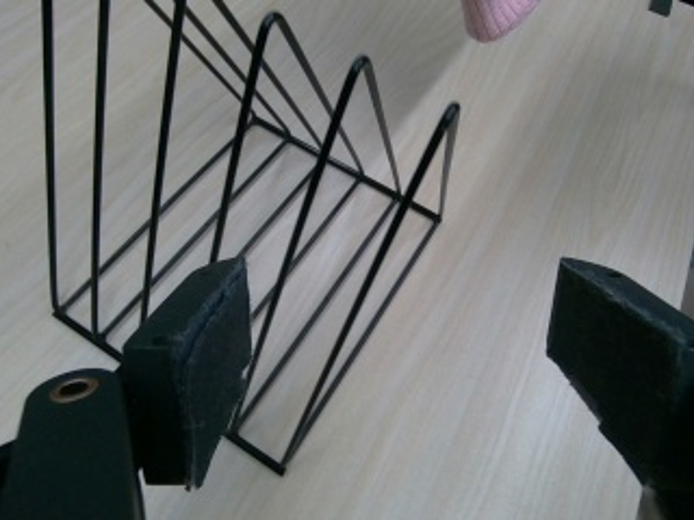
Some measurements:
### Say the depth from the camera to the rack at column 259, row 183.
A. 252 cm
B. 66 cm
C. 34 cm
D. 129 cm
C.

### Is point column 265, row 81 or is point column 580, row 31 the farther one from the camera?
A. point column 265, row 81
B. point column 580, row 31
B.

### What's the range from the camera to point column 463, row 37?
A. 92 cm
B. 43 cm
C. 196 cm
B.

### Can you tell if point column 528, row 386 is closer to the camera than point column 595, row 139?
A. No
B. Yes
B.

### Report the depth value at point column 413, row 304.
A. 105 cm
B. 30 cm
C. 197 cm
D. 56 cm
B.

